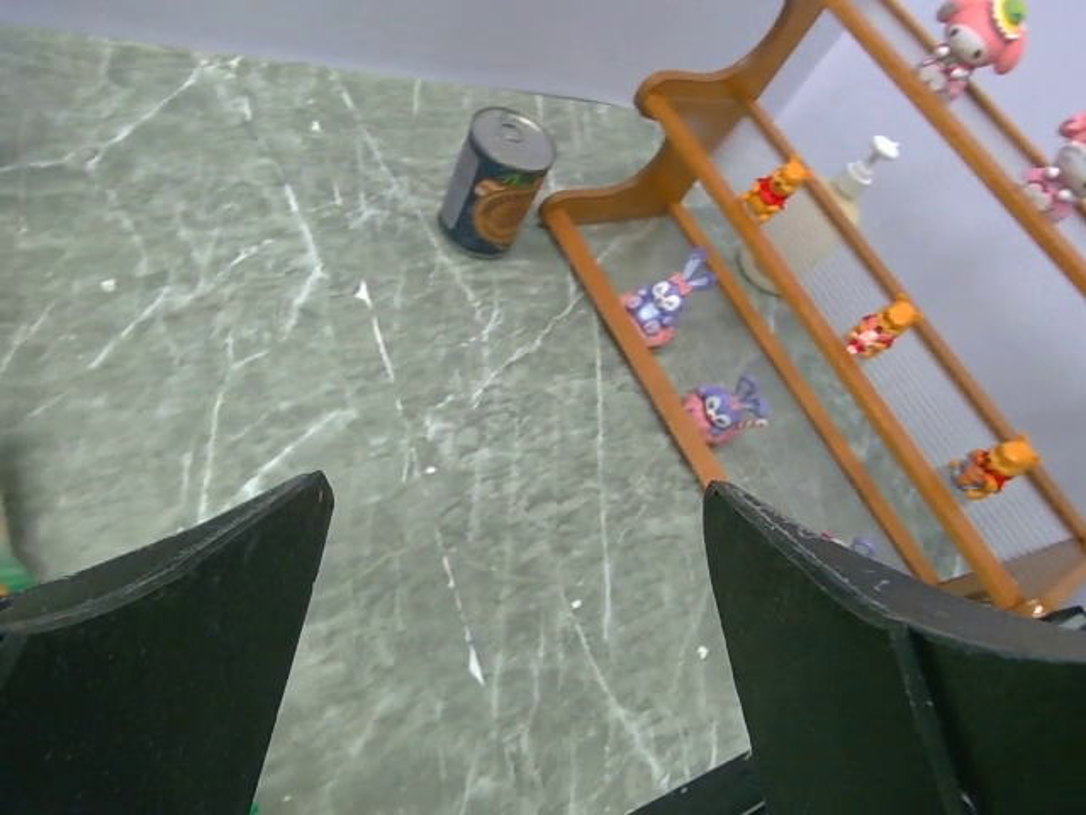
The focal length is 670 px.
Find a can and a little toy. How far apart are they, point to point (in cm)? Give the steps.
Can: at (506, 157), depth: about 52.6 cm
Little toy: at (654, 306), depth: about 61.6 cm
Offset across the image: about 16.9 cm
Depth offset = 61.6 - 52.6 = 9.0 cm
Straight-line distance = sqrt(offset across the image^2 + depth offset^2) = sqrt(16.9^2 + 9.0^2) = 19.1 cm
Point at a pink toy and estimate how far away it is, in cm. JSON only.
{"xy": [986, 33], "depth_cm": 41.5}
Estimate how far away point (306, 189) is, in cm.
57.1
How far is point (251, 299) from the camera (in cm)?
49.7
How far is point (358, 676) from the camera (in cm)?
39.8
